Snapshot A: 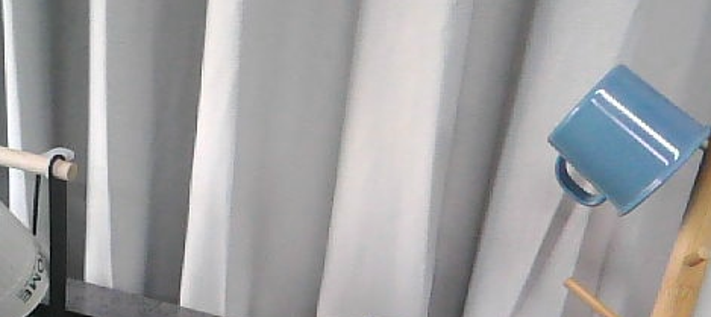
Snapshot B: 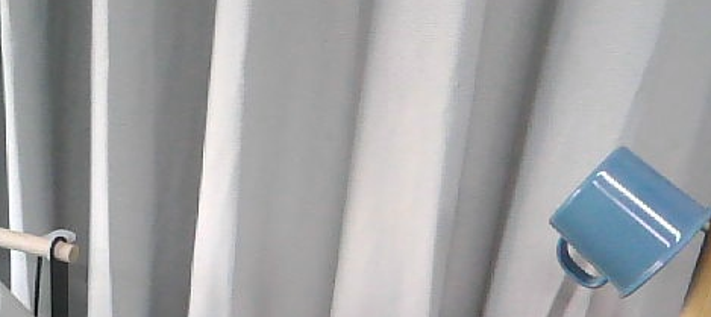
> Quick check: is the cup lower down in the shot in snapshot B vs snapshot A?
yes
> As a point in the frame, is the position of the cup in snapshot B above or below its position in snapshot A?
below
